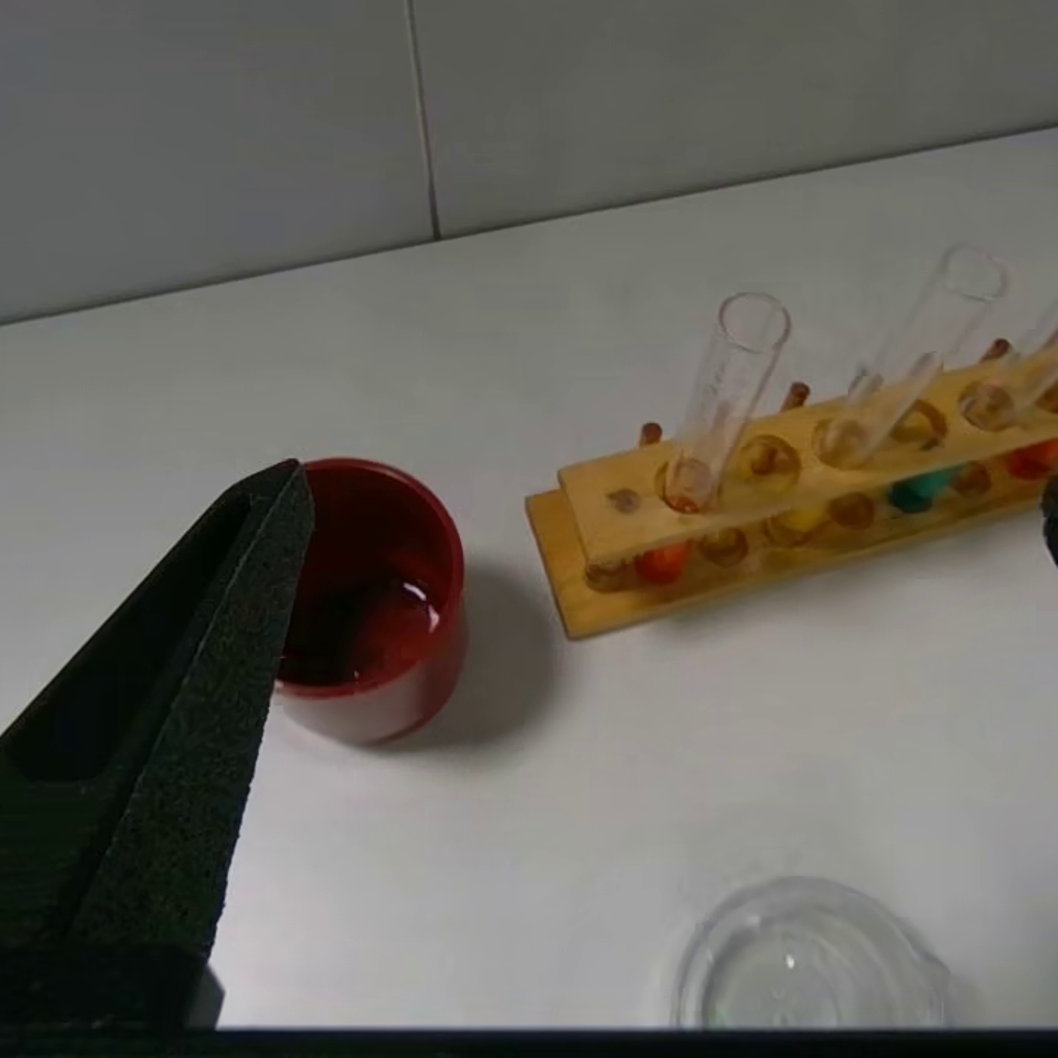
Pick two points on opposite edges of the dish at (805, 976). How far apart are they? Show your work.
True span ~ 9.3 cm
Edges: (682, 952), (932, 952)
Span in pixels = 932 - 682 = 250 px
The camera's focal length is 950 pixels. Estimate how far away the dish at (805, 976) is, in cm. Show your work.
Distance = focal length * true span / span in pixels = 950 * 9.3 / 250 = 35.3 cm
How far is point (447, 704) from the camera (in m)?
0.378
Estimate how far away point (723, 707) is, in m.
0.385
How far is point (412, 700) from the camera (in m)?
0.328
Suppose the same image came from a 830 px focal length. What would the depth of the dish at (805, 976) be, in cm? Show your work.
Distance = focal length * true span / span in pixels = 830 * 9.3 / 250 = 30.9 cm
